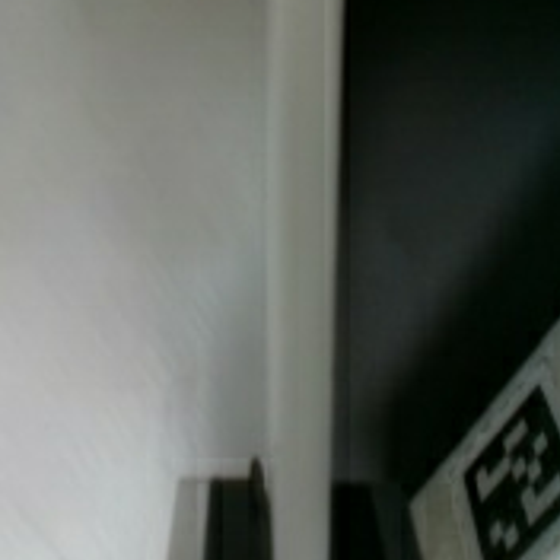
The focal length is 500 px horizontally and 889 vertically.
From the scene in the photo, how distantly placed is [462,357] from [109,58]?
0.277 ft

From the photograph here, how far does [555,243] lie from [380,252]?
0.118 ft

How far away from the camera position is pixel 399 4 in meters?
0.099

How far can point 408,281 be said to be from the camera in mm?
114

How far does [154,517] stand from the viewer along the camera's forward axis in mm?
99

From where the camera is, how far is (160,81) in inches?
3.18

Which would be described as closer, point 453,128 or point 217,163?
point 217,163

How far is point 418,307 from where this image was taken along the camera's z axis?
0.115 m

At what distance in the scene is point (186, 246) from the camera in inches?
3.45

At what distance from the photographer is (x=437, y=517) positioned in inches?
4.72

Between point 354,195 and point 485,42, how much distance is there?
1.20 inches

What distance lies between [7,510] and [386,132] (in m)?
0.088

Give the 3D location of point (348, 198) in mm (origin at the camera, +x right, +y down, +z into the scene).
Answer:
(13, -9, 94)

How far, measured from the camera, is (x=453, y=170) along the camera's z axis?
0.107 m

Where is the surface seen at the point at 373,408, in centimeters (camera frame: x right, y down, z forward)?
(2.2, 1.7, 12.3)

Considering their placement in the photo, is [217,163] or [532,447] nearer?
[217,163]

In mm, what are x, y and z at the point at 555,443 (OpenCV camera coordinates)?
(54, 18, 102)

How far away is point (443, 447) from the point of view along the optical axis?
124 mm

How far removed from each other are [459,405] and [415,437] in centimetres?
1.1
